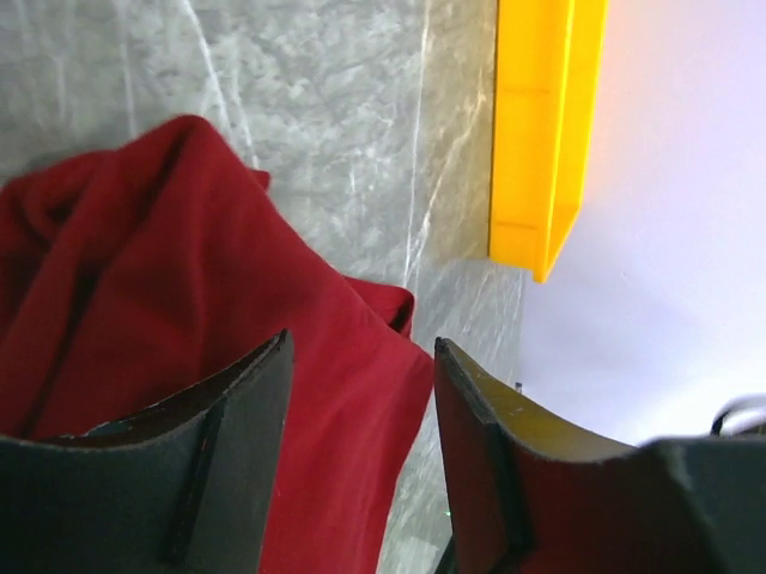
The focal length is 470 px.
Prompt: Robot self-check: advance 49 centimeters in gripper direction; still short of the yellow tray at x=548, y=38? Write 1 for yes and 0 for no.
Response: 0

Prompt: How far is it from the fingertips to the red cloth at x=152, y=263? Tell me briefly.
Response: About 6.6 centimeters.

Prompt: Is the yellow tray at x=548, y=38 left or right of the gripper, and by how much? Tell me briefly.
Response: Best guess: 13.7 centimeters right.

